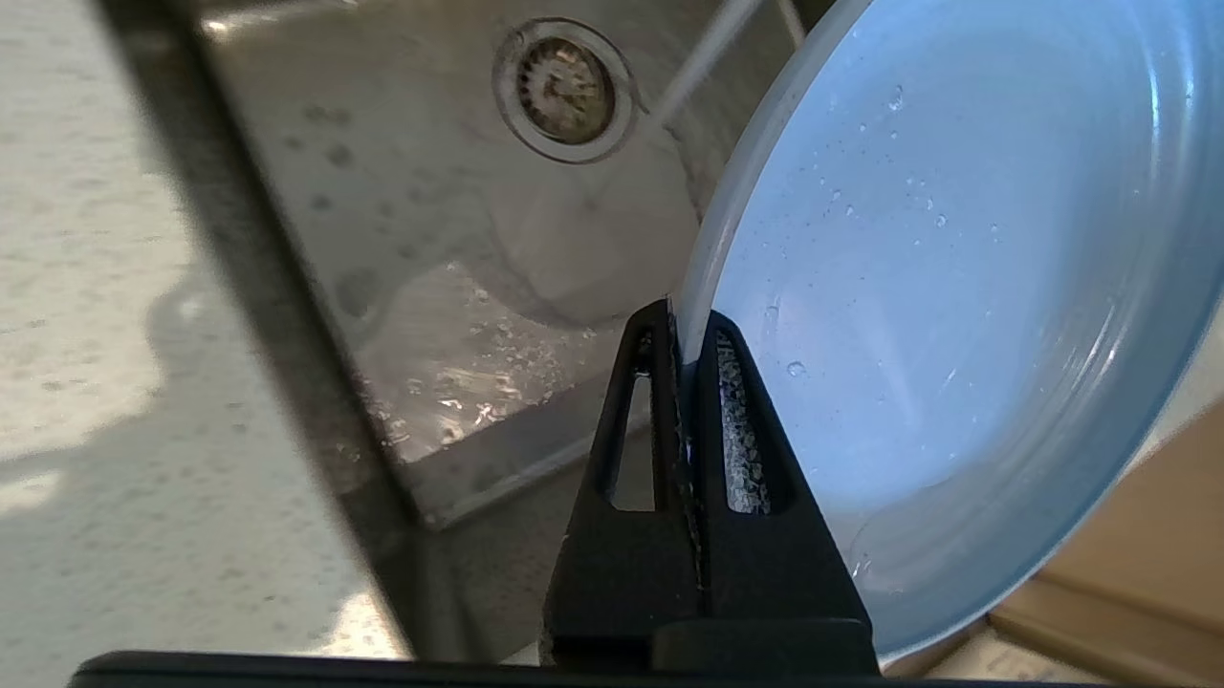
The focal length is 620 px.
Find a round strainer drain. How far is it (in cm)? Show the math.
Position in the image: (562, 82)
Edges: (503, 45), (624, 134)
Size in pixels = √((624 − 503)² + (134 − 45)²) = 150 px
Actual size ≈ 11.7 cm
Distance = focal length × actual size ÷ size in pixels = 620 × 11.7 ÷ 150 = 48.4 cm
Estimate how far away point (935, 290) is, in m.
0.170
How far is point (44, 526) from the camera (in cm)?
20.0
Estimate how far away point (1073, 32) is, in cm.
14.9
